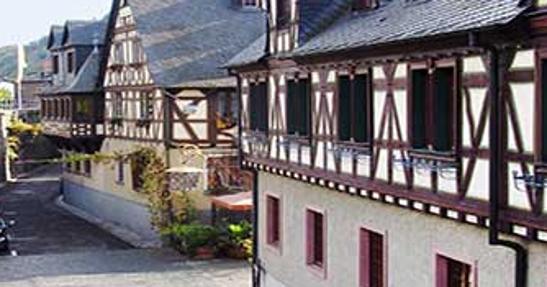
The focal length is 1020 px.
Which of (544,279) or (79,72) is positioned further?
(79,72)

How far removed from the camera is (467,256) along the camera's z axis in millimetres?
13925

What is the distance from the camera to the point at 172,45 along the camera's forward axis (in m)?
38.6

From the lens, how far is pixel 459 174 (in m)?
13.7

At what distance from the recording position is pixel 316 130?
19.2 meters

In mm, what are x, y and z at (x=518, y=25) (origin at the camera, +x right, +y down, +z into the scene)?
(2820, -1361, 11816)

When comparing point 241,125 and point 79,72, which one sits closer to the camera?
point 241,125

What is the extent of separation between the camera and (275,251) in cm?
2285

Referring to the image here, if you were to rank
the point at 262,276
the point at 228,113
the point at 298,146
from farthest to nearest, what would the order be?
1. the point at 228,113
2. the point at 262,276
3. the point at 298,146

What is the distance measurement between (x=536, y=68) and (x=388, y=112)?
4.30 metres

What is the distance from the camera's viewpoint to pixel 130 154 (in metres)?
39.0

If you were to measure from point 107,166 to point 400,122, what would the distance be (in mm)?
29655

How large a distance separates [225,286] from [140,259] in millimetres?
5467

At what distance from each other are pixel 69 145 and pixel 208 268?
741 inches

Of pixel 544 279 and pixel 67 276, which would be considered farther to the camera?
pixel 67 276

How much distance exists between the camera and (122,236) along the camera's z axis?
3893 cm

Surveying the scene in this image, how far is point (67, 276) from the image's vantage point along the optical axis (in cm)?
3060

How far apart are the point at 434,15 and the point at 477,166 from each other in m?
2.52

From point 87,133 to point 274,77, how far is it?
2494 centimetres

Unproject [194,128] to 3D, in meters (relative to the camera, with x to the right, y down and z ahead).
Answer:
(-2.83, -0.52, 36.10)

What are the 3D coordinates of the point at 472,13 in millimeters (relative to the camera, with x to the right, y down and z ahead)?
(2579, -1680, 13269)

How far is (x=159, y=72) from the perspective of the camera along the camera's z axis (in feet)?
122

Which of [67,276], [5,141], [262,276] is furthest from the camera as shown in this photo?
[5,141]
